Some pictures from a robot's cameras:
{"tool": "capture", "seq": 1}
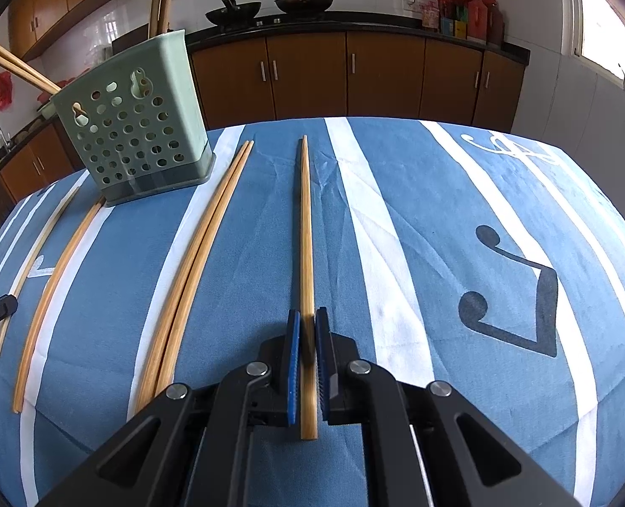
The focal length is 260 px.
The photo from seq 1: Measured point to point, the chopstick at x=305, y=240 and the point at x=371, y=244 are 41 mm apart.
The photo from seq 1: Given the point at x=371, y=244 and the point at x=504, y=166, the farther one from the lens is the point at x=504, y=166.
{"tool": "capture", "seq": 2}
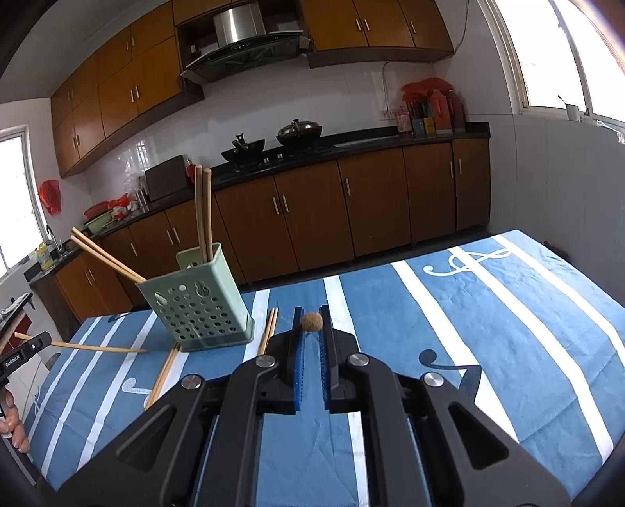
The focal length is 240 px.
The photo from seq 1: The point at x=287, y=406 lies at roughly 64 mm from the camera.
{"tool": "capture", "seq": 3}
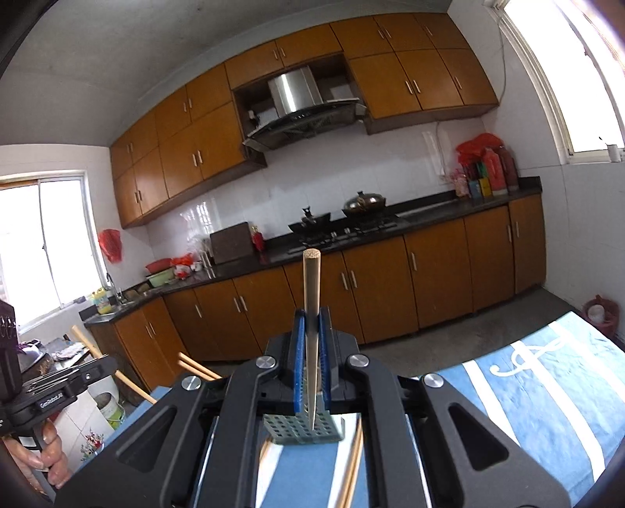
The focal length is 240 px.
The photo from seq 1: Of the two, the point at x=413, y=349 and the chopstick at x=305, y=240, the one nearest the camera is the point at x=413, y=349.
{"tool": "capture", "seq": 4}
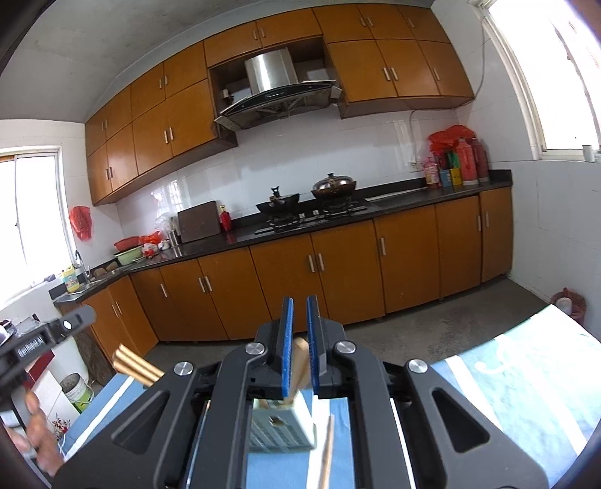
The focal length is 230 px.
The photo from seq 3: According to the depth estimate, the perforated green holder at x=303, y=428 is 319 mm from the camera.
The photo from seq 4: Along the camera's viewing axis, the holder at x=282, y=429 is 227 mm out.
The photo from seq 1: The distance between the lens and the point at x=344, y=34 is 885 mm.
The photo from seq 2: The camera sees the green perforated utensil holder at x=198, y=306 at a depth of 292 mm.
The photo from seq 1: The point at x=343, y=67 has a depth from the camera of 1023 mm.
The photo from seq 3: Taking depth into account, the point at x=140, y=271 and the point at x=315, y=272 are 2712 mm apart.
